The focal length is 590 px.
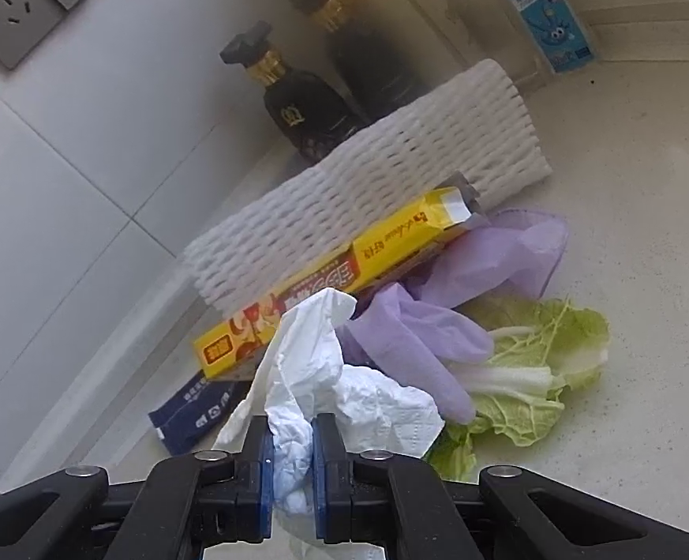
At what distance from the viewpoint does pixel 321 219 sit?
0.344m

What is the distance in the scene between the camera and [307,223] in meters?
0.343

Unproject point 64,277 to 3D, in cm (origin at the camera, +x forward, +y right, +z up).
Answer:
(41.4, -21.1, 0.2)

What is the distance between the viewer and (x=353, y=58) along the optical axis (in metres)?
0.404

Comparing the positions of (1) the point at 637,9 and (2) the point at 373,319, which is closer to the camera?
(2) the point at 373,319

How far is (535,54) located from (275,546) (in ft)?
1.164

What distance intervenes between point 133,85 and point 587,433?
377mm

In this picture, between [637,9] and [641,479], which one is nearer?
[641,479]

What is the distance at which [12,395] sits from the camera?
40.9cm

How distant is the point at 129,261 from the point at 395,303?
0.845ft

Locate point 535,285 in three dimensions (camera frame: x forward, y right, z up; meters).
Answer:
(0.253, 0.084, -0.002)

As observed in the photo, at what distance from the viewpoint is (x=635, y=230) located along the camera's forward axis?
267mm

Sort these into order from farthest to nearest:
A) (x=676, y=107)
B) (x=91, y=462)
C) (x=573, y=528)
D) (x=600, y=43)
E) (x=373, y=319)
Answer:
(x=91, y=462) → (x=600, y=43) → (x=676, y=107) → (x=373, y=319) → (x=573, y=528)

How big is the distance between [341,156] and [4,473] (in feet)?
1.213

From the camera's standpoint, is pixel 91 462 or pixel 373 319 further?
pixel 91 462

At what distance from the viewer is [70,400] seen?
0.427m

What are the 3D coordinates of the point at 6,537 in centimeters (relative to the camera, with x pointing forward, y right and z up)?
(6.8, -4.7, -3.6)

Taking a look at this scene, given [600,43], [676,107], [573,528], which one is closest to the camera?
[573,528]

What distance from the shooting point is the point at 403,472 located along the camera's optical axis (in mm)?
91

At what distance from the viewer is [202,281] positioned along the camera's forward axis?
346 millimetres

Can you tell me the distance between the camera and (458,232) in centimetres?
27.7

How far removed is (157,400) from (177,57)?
0.268 meters

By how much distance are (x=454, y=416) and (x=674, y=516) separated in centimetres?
9.9
